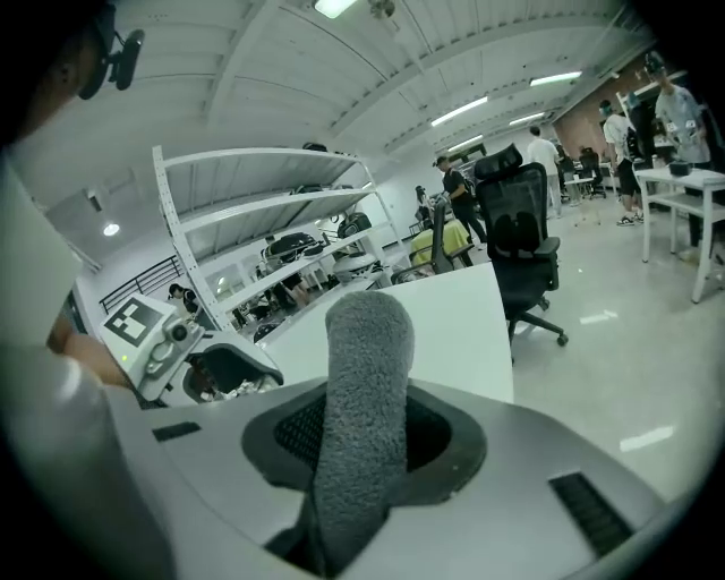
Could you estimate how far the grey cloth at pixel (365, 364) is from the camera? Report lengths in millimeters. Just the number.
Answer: 69
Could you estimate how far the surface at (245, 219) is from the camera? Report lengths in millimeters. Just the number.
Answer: 920
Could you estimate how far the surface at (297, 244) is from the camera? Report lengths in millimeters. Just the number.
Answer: 1208
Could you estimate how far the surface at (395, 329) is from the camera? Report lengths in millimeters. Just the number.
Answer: 79
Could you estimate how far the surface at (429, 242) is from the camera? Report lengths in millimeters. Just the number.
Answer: 2105
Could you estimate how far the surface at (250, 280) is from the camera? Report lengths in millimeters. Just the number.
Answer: 6035
